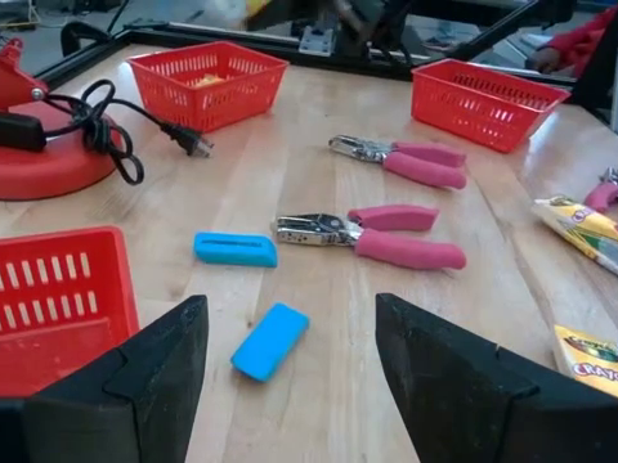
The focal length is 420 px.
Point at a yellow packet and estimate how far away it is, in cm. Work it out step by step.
Position in the image: (608, 242)
Opposite edges: (586, 255), (608, 218)
Size in pixels = sqrt((608 - 586)**2 + (255 - 218)**2) = 43 px
Real size ~ 3.2 cm
Depth = focal length * real size / size in pixels = 420 * 3.2 / 43 = 31.3 cm
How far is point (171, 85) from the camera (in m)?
0.425
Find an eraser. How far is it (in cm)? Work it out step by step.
Position in the image: (264, 349)
Opposite edges: (254, 329), (286, 353)
Size in pixels = sqrt((286 - 254)**2 + (353 - 329)**2) = 40 px
Real size ~ 2.2 cm
Depth = focal length * real size / size in pixels = 420 * 2.2 / 40 = 23.1 cm
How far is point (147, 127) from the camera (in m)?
0.457
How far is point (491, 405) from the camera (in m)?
0.061
